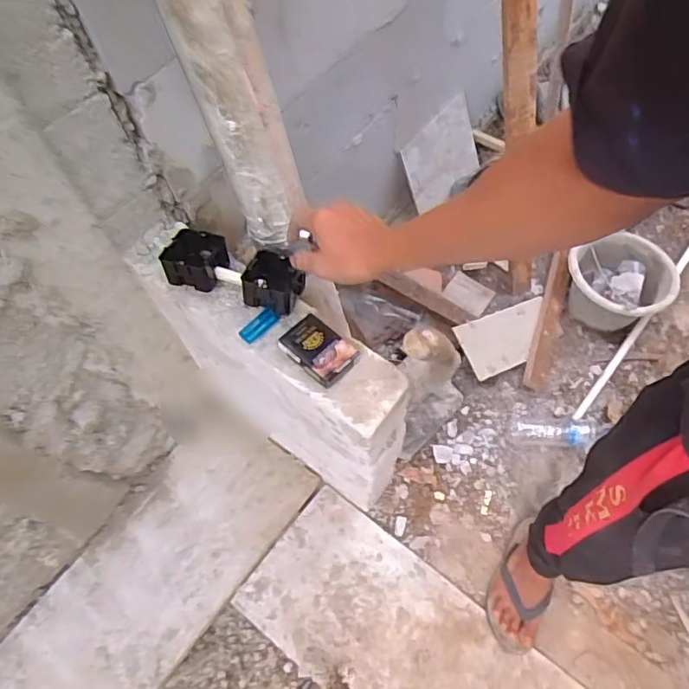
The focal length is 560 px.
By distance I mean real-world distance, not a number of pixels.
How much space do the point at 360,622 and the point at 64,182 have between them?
36.44 inches

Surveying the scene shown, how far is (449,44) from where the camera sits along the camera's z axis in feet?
4.061

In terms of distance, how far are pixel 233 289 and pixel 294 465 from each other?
0.548 metres

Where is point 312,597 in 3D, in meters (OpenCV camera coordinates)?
(-0.064, 0.501, 1.107)

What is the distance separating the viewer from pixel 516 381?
1.346 metres

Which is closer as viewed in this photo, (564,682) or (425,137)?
(564,682)

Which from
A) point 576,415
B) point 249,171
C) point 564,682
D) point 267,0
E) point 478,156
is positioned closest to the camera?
point 249,171

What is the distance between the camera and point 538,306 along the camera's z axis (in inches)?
53.76

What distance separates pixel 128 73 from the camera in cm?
64.1

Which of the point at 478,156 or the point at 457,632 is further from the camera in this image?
the point at 478,156

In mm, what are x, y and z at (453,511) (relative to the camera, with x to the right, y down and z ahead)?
(239, 363, 1220)

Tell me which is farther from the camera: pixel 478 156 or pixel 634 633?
pixel 478 156

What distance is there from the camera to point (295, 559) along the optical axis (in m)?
1.139

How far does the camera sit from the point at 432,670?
3.490 ft

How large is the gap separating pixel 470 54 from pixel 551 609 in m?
1.240

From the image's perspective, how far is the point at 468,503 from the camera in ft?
4.035

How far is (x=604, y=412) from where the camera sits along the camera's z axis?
130.4cm

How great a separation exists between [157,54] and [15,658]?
1087 millimetres

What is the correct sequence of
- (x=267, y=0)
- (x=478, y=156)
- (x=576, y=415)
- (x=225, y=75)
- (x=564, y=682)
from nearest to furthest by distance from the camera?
(x=225, y=75)
(x=267, y=0)
(x=564, y=682)
(x=576, y=415)
(x=478, y=156)

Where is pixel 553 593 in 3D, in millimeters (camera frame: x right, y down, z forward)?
(422, 502, 1129)

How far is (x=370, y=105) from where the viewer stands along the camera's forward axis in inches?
43.85

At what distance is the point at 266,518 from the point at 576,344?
852 millimetres

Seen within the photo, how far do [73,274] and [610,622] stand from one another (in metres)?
1.151
